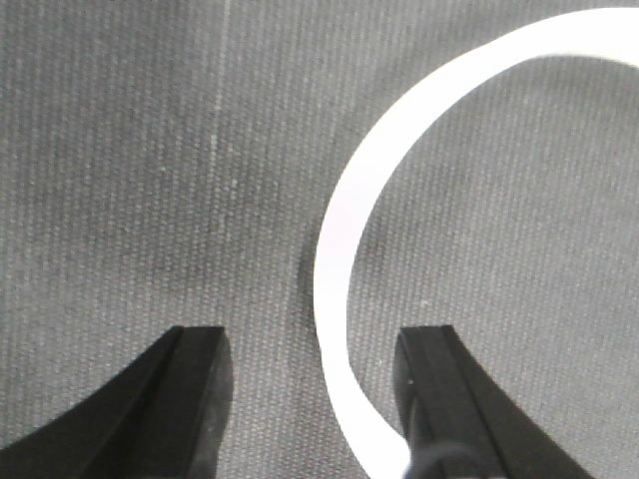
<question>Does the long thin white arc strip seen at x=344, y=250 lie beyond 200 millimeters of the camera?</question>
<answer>No</answer>
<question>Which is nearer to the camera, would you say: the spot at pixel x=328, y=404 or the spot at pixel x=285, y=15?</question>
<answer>The spot at pixel x=285, y=15</answer>
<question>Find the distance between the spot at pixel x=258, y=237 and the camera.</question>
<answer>136 millimeters</answer>
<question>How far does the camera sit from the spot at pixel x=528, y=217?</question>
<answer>146 millimeters</answer>
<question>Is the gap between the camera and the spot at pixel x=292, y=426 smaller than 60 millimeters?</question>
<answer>No</answer>
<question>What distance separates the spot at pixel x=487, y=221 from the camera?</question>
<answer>144 millimeters</answer>
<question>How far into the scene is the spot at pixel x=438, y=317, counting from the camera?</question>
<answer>149 millimeters</answer>
